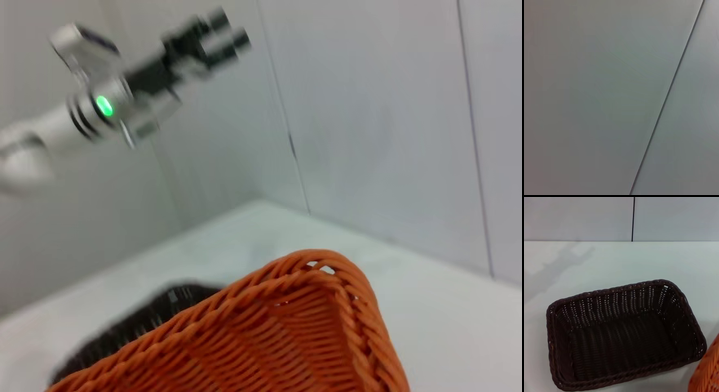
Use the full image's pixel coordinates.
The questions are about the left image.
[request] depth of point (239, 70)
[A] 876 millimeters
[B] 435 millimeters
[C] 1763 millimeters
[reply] A
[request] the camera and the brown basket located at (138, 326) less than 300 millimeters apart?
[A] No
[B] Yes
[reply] A
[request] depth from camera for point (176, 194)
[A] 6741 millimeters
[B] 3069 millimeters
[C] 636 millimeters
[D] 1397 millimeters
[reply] D
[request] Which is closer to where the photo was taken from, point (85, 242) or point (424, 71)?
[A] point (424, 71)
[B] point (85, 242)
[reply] A
